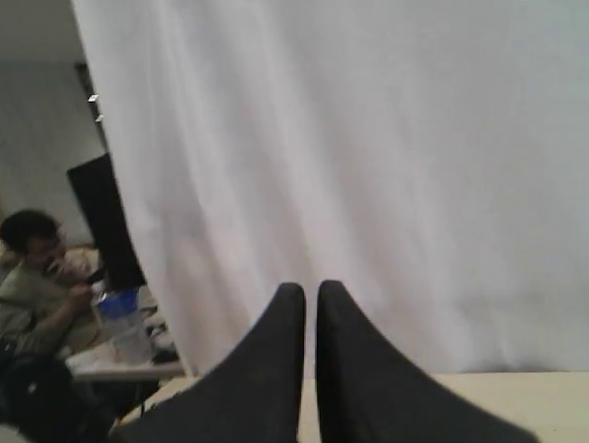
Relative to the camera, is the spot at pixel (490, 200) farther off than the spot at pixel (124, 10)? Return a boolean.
false
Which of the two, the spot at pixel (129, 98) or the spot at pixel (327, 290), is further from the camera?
the spot at pixel (129, 98)
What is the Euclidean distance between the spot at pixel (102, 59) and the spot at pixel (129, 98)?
roughly 0.077 m
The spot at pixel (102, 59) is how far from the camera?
roughly 0.798 m
